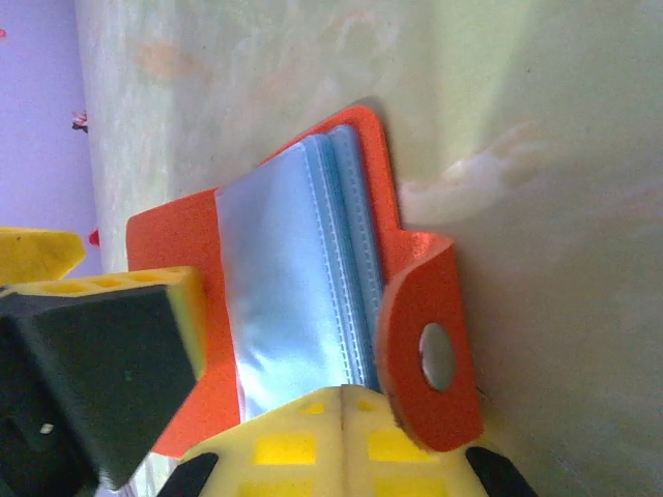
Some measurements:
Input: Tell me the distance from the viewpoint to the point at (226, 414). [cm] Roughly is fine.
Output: 15 cm
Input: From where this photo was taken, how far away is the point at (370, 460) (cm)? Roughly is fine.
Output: 6 cm
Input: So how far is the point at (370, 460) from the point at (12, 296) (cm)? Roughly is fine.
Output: 9 cm
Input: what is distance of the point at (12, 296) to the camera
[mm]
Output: 96 mm
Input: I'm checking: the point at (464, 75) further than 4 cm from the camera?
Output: yes
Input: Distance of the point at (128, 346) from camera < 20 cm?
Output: yes
